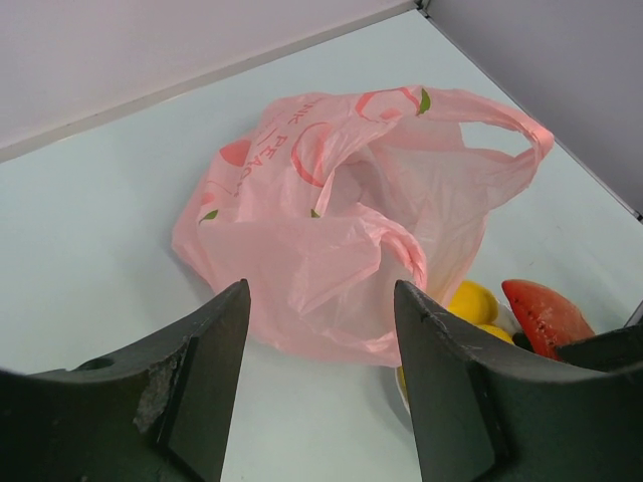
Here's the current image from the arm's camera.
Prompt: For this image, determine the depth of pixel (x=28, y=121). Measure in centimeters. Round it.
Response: 50 centimeters or so.

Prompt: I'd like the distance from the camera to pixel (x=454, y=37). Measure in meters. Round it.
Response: Roughly 0.89 meters from the viewpoint.

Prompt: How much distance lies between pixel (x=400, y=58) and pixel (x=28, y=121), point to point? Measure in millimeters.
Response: 622 millimeters or so.

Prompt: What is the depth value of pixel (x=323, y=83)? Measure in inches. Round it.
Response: Close to 27 inches.

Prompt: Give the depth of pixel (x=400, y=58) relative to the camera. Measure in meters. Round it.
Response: Its depth is about 0.76 meters.

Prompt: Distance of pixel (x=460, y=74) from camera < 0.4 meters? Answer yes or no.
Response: no

